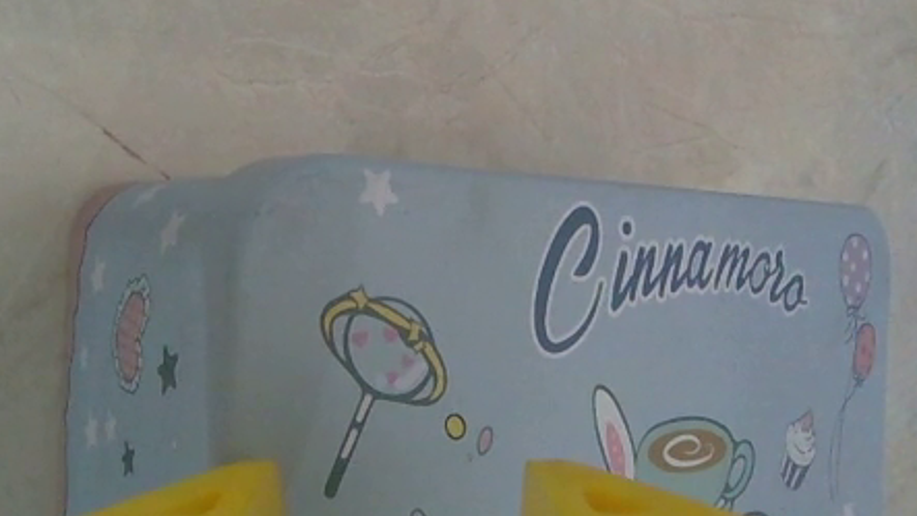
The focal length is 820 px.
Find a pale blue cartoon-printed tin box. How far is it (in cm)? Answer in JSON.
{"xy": [394, 328], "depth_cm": 10.3}
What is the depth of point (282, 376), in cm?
9.5
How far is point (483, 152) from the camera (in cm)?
21.9
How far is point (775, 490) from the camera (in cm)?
15.8
